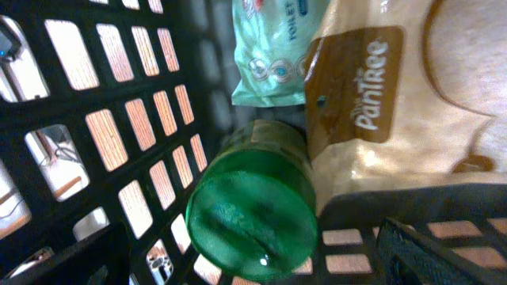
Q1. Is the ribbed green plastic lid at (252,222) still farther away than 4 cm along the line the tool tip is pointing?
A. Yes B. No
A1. B

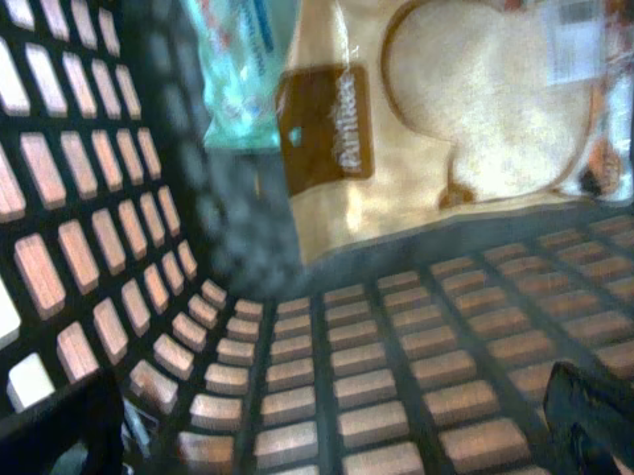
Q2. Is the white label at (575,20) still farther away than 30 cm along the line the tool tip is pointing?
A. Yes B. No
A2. B

